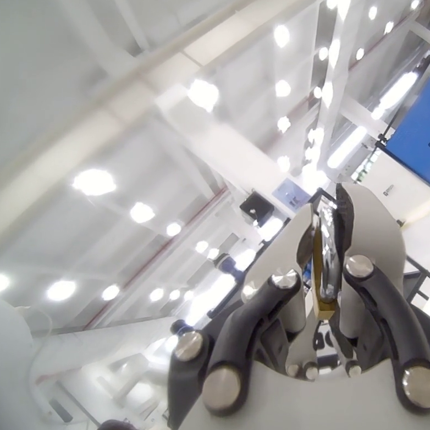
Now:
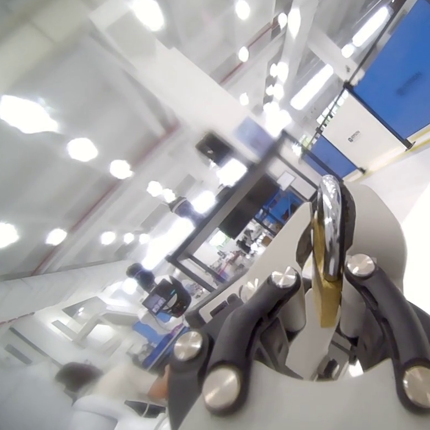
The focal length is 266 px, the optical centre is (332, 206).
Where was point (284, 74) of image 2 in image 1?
[320, 138]
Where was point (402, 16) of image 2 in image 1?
[426, 78]
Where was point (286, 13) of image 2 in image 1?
[320, 87]
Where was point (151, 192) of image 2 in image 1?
[198, 250]
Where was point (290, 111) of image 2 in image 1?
[326, 170]
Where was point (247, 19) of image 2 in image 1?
[287, 95]
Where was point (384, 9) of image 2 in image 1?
[409, 74]
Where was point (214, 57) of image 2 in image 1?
[258, 128]
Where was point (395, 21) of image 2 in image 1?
[420, 83]
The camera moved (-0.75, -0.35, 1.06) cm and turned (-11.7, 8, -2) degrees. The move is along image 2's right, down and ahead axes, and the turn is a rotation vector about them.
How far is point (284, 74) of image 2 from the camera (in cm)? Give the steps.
Match in image 1: (320, 138)
Lens distortion: small
Without the rotation = (320, 138) rotated by (11.7, -8, 2) degrees = (283, 73)
Disparity in x = 283 - 284 = -1 px, too small to triangulate
Estimated depth ≈ 591.8 cm
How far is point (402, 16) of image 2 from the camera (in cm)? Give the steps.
Match in image 1: (426, 78)
Lens distortion: too large to triangulate
Estimated depth ≈ 216.0 cm
